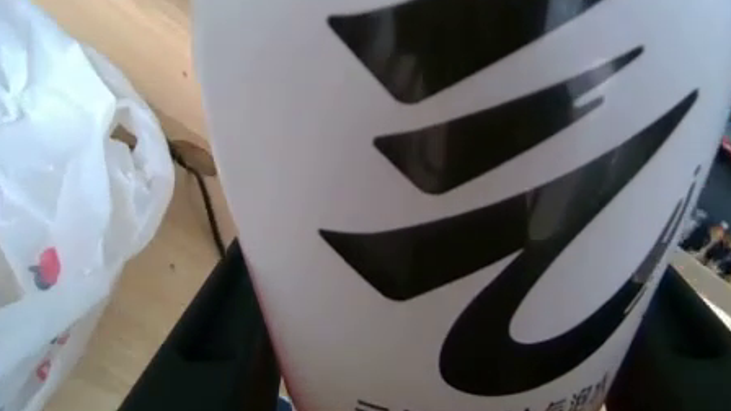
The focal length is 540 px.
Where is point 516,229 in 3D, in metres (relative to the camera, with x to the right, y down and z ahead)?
(0.017, 0.003, 0.059)

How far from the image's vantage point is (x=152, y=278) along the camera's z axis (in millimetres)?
341

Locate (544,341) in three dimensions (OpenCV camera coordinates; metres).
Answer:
(0.023, 0.018, 0.068)

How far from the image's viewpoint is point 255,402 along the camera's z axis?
0.081 m

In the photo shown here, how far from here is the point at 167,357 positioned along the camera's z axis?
8.1 cm

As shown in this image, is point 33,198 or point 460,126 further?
point 33,198

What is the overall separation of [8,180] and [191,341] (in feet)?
0.938

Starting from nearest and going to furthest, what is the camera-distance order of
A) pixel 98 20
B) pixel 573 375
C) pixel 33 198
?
1. pixel 573 375
2. pixel 33 198
3. pixel 98 20

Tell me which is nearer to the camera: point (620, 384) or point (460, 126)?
point (460, 126)

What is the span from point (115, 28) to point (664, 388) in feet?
1.687

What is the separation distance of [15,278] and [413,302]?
29.0 centimetres

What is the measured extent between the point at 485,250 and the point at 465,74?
2.0 centimetres

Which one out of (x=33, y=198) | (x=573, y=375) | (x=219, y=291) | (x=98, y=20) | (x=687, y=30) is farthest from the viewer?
(x=98, y=20)

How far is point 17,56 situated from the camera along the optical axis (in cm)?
32.7

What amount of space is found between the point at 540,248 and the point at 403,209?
0.017m

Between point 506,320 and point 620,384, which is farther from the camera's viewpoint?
point 620,384

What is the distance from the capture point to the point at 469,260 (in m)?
0.061

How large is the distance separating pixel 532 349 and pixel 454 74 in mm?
38

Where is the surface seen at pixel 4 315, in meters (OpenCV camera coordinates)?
(-0.143, 0.044, 0.219)

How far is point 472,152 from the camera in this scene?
0.055 meters

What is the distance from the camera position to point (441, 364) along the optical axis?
0.069 metres

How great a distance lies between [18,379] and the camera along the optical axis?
0.218 m

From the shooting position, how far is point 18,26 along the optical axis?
0.325 metres
